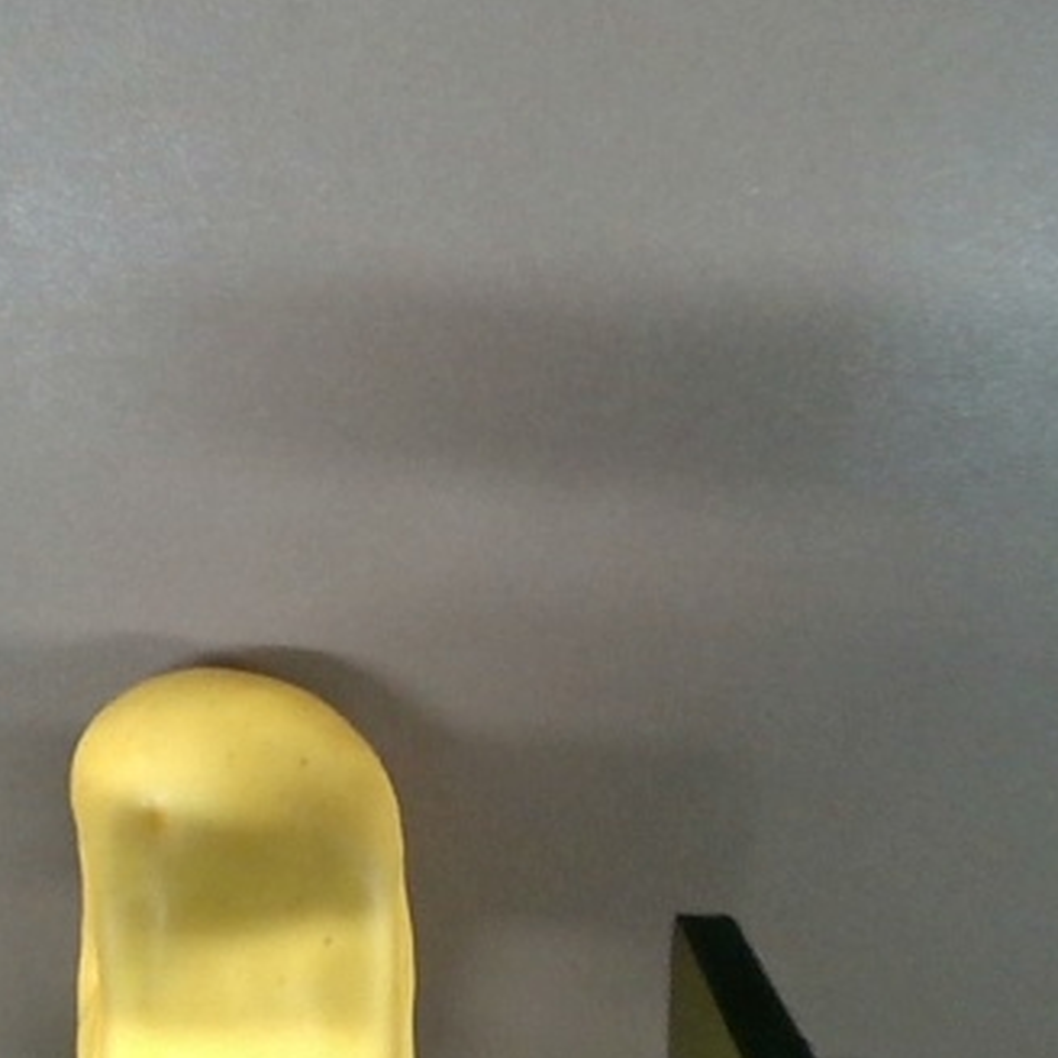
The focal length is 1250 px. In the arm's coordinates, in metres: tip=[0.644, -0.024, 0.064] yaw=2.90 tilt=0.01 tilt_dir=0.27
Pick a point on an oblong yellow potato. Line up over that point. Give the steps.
Oblong yellow potato: at (249, 969)
Spot straight below the gripper: (309, 973)
Gap right in the picture ≈ -0.008 m
Gap up in the picture ≈ 0.000 m
Picture right, in the arm's axes = (cos(yaw), sin(yaw)) = (cos(2.90), sin(2.90)) = (-0.971, 0.239)
Picture up, in the arm's axes = (-sin(yaw), cos(yaw)) = (-0.239, -0.971)
Move = gap right × picture right + gap up × picture up = -0.008 × (-0.971, 0.239) + 0.000 × (-0.239, -0.971) = (0.008, -0.002) m
Target = tip + move = (0.644, -0.024) + (0.008, -0.002) = (0.652, -0.026) m
Distance to move = √(0.008² + (-0.002)²) = 0.008 m
Lined up before moving (within 0.02 m)? 0.008 < 0.02, so yes
